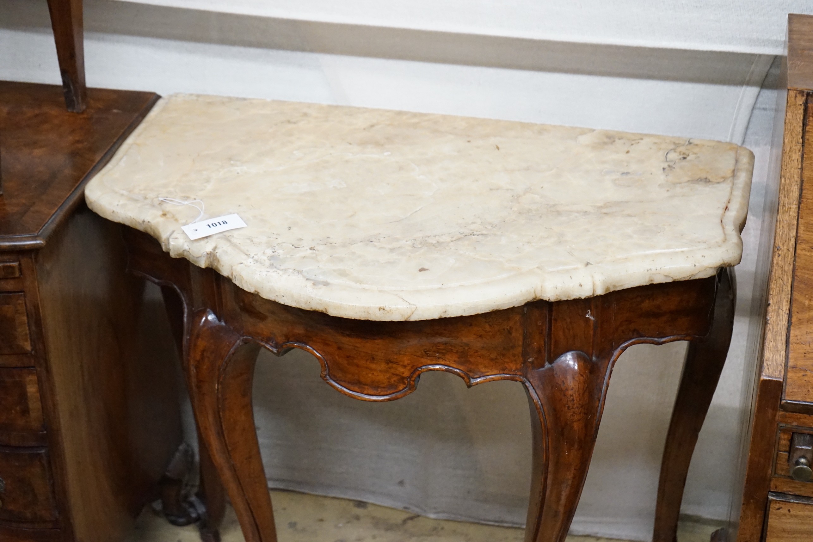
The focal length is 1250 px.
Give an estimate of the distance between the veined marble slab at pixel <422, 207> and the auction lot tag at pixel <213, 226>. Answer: 0.29 m
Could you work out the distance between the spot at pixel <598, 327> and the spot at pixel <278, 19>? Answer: 0.88 m
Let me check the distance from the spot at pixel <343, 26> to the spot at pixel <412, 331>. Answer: 0.75 m
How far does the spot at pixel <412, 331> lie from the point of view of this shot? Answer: 1.58 m
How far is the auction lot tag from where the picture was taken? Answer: 1.65 m
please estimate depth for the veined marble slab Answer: 1.72 m
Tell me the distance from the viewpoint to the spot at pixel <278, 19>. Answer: 2.15 m
